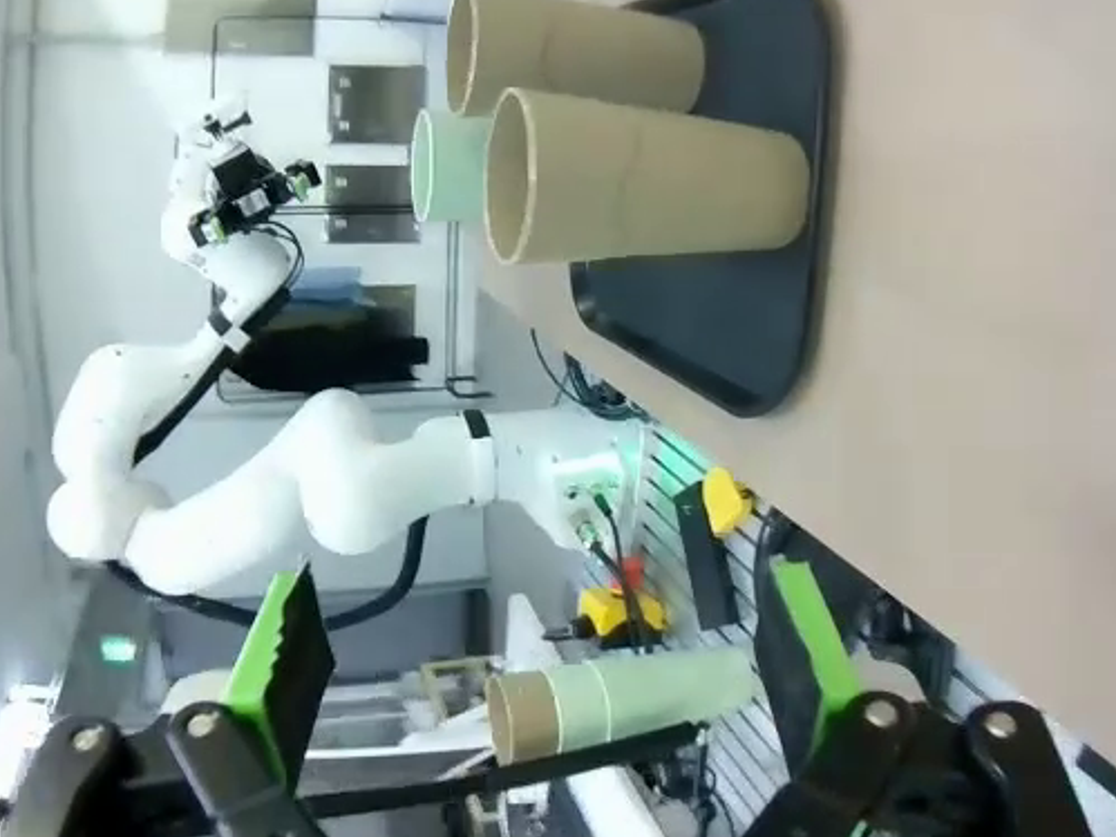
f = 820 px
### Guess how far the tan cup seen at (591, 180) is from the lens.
0.360 metres

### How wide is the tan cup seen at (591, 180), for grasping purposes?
0.070 metres

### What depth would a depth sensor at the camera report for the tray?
0.495 metres

